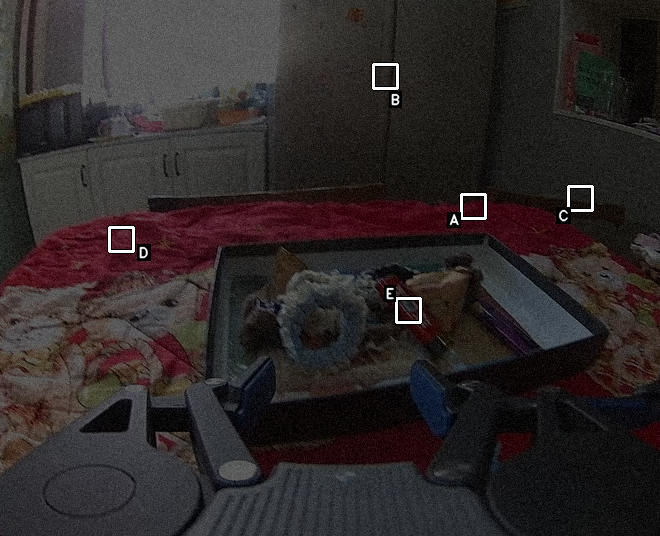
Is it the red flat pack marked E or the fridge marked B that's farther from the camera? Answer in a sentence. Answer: Of the red flat pack marked E and the fridge marked B, the one sitting further away is the fridge.
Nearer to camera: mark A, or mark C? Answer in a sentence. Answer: Depth-wise, of mark A and mark C, the nearer is mark A.
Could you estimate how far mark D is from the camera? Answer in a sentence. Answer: The range from the camera to mark D is 45.0 cm.
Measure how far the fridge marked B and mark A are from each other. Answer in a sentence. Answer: As the crow flies, the fridge marked B to mark A is 87.6 cm.
